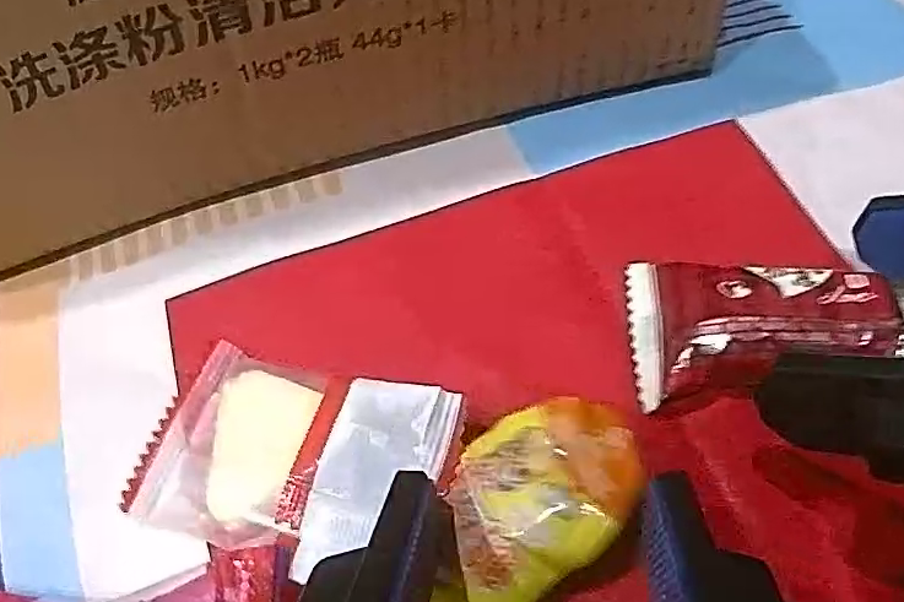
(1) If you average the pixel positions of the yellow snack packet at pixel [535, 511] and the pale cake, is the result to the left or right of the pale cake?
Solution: Right
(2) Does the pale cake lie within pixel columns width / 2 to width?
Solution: No
